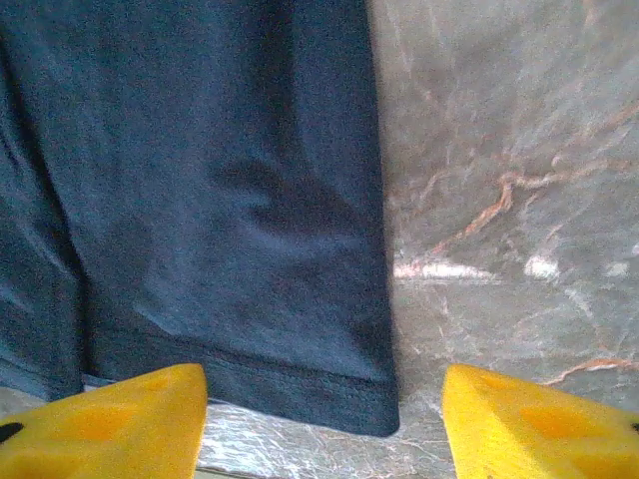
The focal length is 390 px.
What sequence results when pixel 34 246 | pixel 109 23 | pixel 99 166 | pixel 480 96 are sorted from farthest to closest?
pixel 34 246, pixel 99 166, pixel 109 23, pixel 480 96

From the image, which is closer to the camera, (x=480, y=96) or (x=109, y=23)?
(x=480, y=96)

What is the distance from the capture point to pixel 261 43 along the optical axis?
11.3 centimetres

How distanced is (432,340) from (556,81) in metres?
0.089

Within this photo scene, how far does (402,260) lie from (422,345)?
34mm

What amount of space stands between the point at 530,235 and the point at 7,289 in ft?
0.734

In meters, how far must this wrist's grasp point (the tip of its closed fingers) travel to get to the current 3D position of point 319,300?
0.051

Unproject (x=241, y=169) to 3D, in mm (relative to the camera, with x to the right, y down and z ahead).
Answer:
(-28, -22, 130)

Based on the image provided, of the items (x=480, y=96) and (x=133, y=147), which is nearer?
(x=480, y=96)

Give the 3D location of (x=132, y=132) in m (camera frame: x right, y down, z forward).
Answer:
(-0.069, -0.038, 0.140)

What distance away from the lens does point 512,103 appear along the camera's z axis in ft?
0.341

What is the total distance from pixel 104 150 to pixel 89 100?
0.059 feet

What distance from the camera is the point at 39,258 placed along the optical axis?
175 millimetres

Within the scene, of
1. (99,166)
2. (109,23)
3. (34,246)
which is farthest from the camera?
(34,246)

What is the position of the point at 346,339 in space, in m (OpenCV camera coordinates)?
(0.009, 0.038, 0.144)

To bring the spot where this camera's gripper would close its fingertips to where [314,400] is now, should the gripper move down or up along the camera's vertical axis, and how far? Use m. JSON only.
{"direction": "down", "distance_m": 0.032}

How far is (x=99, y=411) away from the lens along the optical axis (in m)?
0.070

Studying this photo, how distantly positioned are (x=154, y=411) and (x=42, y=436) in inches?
0.63

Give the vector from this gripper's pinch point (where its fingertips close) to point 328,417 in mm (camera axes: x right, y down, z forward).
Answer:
(2, 38, 64)

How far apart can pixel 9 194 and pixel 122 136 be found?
0.074m

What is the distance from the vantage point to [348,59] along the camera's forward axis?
10.9 cm

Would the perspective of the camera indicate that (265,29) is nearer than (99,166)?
Yes

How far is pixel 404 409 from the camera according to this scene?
0.153 meters

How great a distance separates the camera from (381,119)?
0.115 m

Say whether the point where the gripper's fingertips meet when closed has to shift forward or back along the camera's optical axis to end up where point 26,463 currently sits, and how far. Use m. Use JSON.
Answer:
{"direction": "back", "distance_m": 0.035}

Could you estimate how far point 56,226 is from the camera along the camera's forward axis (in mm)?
166

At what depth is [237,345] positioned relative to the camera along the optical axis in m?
0.163
